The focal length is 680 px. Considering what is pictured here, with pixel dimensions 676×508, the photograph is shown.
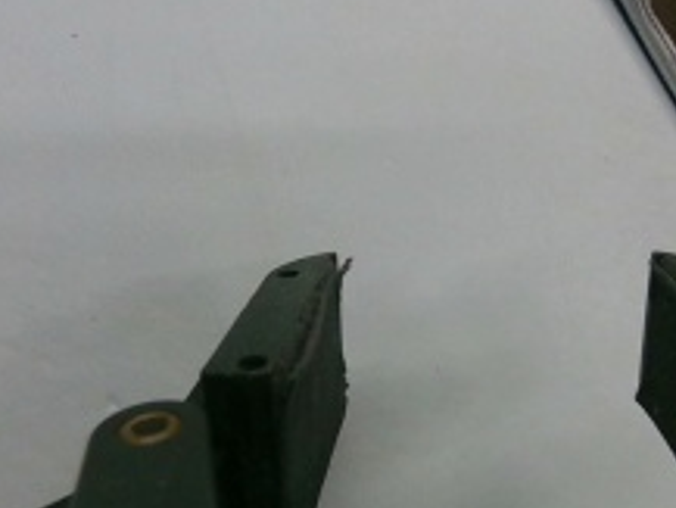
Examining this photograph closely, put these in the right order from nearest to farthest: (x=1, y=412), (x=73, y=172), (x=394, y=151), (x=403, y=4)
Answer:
(x=1, y=412) < (x=73, y=172) < (x=394, y=151) < (x=403, y=4)

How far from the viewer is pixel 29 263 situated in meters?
0.125

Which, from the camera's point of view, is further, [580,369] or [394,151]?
[394,151]

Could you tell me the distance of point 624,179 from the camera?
0.177 meters

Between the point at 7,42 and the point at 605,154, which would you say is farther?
the point at 605,154

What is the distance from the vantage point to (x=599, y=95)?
0.194 metres

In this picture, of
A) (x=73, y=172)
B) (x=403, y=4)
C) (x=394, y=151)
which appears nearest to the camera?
(x=73, y=172)

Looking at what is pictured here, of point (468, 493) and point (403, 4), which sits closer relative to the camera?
point (468, 493)

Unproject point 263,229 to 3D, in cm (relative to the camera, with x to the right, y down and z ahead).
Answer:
(-1.4, -0.5, 14.0)

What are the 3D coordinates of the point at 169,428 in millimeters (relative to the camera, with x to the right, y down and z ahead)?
(-16, 17, 69)

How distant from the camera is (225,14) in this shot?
171mm

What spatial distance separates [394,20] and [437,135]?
1.63 inches

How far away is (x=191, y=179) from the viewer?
143mm

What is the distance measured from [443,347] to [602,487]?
42mm

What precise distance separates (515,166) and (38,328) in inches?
4.39

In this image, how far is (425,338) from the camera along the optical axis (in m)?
0.136

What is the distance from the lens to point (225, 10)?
0.172m

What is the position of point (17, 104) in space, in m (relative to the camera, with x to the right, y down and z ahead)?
(-0.062, -0.029, 0.142)

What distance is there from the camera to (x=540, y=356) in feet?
0.458

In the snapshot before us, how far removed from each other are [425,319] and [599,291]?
0.153ft

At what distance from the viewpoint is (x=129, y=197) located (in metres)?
0.137

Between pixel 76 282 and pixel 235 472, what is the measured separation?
6.5 cm

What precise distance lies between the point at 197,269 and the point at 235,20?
7.2cm
